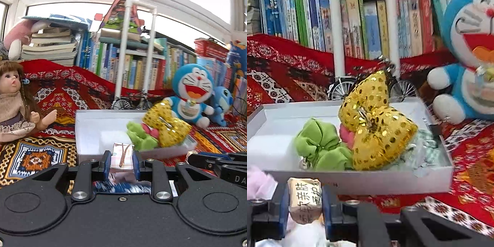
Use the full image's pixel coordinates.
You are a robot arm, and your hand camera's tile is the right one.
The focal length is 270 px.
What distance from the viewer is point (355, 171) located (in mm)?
276

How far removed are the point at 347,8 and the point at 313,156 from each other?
0.333m

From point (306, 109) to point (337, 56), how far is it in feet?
0.383

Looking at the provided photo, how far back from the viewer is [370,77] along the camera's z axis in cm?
31.9

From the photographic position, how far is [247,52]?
47.4 centimetres

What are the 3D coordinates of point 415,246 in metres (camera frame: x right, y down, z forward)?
(0.015, 0.036, 0.074)

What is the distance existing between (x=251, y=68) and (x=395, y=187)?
38.2 centimetres

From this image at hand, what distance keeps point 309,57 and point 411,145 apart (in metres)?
0.326

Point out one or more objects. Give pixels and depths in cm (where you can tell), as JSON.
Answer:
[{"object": "green plush", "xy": [318, 143], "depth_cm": 32.3}, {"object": "blue cat plush", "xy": [488, 46], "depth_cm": 37.9}, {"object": "beige packet", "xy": [303, 197], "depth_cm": 11.7}, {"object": "shallow white box", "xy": [329, 180]}]

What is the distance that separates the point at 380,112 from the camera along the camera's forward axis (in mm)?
288

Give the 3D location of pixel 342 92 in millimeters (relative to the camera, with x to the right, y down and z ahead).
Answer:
(-52, -58, 506)

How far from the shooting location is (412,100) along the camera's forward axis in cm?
47.6

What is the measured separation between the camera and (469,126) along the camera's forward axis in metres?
0.441

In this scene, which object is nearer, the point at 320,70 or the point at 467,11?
the point at 467,11

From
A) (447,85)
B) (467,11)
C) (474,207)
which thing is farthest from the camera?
(447,85)

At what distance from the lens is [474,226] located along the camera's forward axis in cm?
24.3

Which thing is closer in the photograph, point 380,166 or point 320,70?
point 380,166

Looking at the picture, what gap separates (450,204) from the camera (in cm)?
27.4
